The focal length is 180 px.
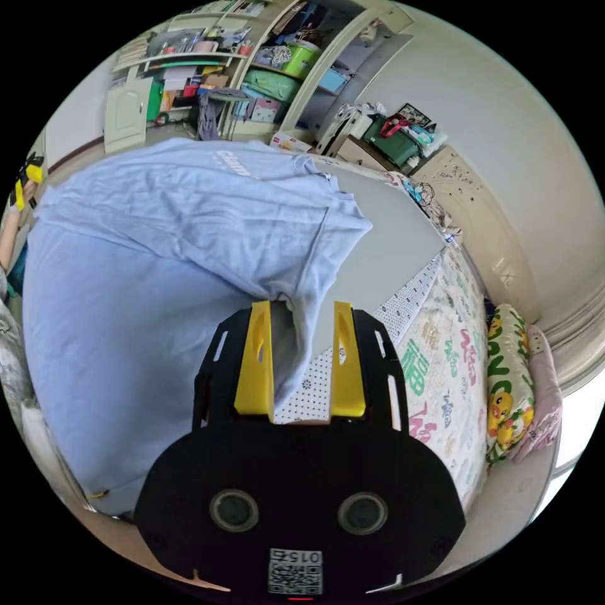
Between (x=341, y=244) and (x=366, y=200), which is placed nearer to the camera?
(x=341, y=244)

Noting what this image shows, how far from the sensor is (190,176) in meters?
0.311

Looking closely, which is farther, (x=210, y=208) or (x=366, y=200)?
(x=366, y=200)

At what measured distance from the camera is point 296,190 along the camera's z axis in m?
0.452

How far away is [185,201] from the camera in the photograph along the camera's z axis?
28.0 centimetres

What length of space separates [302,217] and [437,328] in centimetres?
59.0

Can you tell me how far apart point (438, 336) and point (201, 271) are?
28.17 inches

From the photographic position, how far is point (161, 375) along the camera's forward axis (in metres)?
0.171

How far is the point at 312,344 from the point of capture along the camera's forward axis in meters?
0.292

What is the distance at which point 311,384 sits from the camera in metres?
0.267

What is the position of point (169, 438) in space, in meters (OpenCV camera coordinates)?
(-0.160, 0.161, 0.144)

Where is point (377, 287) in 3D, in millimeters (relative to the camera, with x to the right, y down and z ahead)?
(201, -48, 441)

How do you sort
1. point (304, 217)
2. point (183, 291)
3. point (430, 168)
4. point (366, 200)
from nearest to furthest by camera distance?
point (183, 291), point (304, 217), point (366, 200), point (430, 168)

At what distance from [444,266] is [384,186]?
66.5 centimetres

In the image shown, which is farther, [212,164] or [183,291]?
[212,164]

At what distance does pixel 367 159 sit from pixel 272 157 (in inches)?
70.62

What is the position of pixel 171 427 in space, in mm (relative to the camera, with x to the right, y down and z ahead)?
(-157, 148, 151)

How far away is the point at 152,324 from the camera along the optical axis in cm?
18.7

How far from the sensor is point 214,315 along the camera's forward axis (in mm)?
232

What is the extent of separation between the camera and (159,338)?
0.185 m

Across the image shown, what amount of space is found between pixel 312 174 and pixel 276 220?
0.330 m

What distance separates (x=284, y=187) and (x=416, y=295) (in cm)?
54.4

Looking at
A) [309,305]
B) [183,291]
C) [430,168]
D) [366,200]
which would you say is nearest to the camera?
[183,291]
